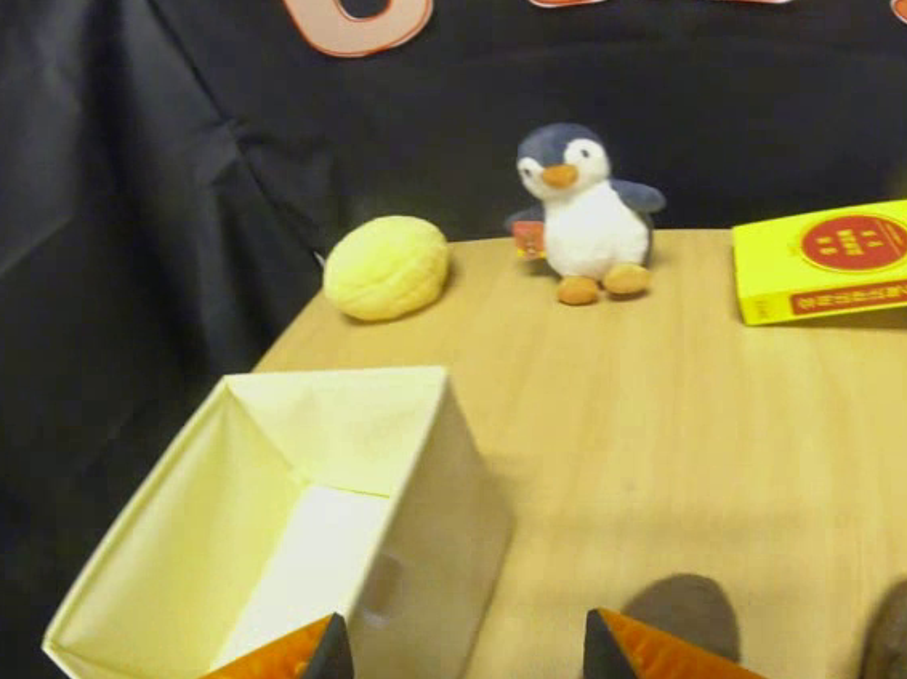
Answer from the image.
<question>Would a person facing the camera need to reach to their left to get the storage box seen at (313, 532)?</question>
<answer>no</answer>
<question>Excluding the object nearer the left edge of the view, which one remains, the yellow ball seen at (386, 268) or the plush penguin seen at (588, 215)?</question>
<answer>the plush penguin</answer>
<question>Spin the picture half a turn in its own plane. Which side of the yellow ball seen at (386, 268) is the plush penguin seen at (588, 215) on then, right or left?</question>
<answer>left</answer>
